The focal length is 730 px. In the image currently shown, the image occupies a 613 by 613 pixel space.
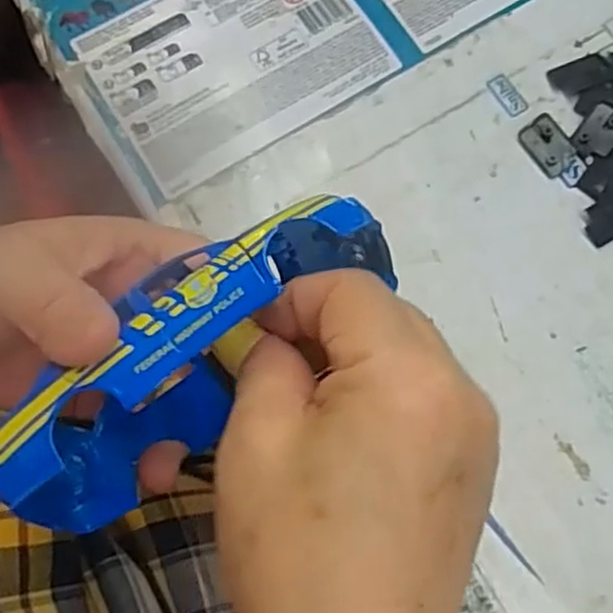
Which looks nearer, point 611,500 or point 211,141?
point 611,500

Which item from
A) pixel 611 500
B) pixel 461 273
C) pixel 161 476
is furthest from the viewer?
pixel 461 273

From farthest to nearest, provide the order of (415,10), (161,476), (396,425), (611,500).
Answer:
(415,10), (611,500), (161,476), (396,425)

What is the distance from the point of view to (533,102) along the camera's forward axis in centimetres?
34.4

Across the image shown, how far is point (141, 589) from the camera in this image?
1.092 feet

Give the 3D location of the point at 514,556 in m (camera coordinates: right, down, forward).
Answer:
(0.082, 0.098, 0.292)

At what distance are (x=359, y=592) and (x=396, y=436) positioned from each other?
0.034 metres

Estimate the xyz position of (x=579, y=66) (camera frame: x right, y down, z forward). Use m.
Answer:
(0.133, -0.117, 0.346)

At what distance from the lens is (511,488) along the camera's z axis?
0.298 metres

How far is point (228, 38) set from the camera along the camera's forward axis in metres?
0.361

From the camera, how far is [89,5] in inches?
14.79

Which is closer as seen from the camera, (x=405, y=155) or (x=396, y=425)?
(x=396, y=425)

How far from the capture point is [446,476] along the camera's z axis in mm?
171

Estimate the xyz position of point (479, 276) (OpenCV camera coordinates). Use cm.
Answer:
(7.7, -1.3, 32.4)

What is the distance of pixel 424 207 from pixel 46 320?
18.6cm

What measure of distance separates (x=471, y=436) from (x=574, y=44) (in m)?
0.253

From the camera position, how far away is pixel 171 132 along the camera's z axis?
0.350 meters

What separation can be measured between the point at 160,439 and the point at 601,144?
0.237 m

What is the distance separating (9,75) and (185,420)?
59.9 cm

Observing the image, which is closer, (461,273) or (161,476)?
(161,476)

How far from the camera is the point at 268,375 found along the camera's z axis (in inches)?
8.08

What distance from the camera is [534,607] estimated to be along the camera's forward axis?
0.287 metres

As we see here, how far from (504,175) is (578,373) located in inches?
3.78
